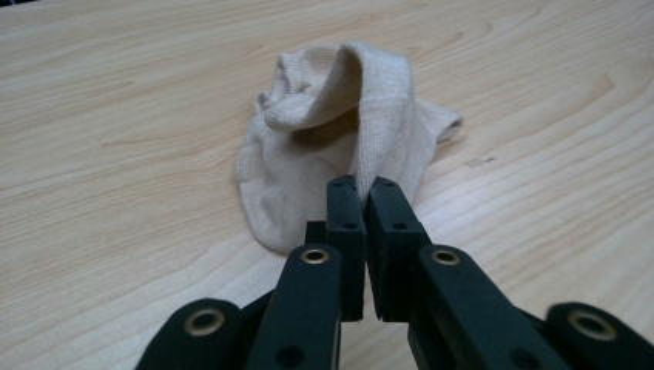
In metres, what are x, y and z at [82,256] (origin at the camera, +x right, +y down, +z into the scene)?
(-0.109, 0.032, 0.148)

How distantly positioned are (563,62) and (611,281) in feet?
0.591

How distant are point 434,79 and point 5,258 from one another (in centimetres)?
25.8

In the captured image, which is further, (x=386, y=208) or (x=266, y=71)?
(x=266, y=71)

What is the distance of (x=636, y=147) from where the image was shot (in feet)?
0.634

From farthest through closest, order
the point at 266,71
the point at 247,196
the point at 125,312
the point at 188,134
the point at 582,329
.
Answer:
the point at 266,71
the point at 188,134
the point at 247,196
the point at 125,312
the point at 582,329

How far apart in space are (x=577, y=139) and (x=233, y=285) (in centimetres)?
20.9

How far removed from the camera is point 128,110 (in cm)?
21.2

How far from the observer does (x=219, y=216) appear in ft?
0.533

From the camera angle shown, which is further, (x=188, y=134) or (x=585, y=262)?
(x=188, y=134)

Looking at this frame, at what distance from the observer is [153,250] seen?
151mm

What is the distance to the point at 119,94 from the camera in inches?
8.74

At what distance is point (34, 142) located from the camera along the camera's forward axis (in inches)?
7.59

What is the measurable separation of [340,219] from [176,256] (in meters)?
0.100

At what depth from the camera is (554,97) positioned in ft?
0.731

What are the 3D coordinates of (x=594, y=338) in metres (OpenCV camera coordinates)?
(0.042, 0.024, 0.052)

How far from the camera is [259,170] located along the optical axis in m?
0.171
